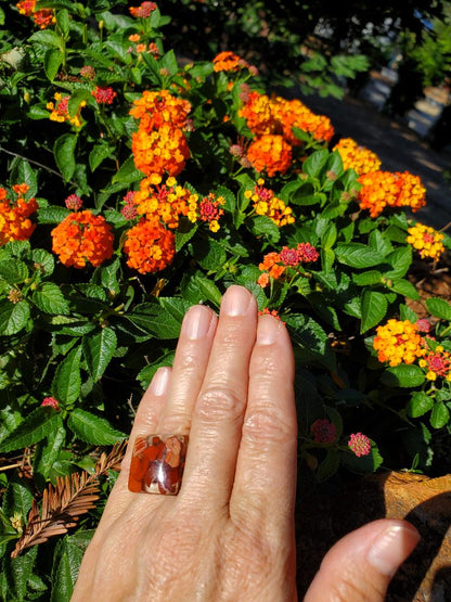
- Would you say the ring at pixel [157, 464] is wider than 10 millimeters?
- Yes.
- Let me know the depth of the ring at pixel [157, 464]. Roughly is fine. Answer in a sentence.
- It's about 187 millimeters away.
